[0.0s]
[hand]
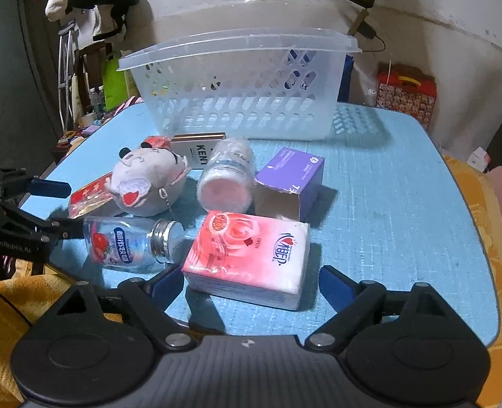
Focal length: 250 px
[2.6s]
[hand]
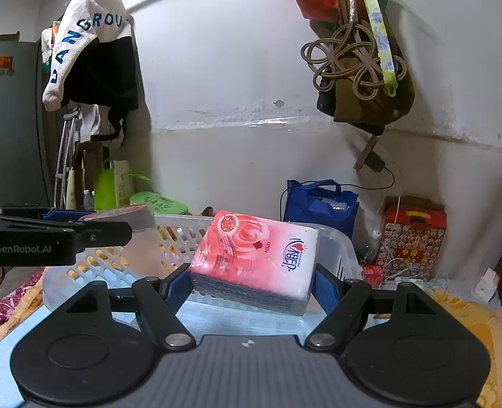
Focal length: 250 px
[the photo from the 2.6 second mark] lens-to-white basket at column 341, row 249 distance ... 0.231 m.
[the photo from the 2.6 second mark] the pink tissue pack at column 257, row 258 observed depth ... 0.129 m.
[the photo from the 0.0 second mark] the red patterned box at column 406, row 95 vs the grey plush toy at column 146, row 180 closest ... The grey plush toy.
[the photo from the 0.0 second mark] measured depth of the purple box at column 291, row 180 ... 0.175 m.
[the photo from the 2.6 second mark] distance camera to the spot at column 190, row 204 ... 1.105 m.
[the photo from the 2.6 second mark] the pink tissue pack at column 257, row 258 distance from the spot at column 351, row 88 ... 0.577 m.
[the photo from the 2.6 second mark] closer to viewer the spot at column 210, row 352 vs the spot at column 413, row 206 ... The spot at column 210, row 352.
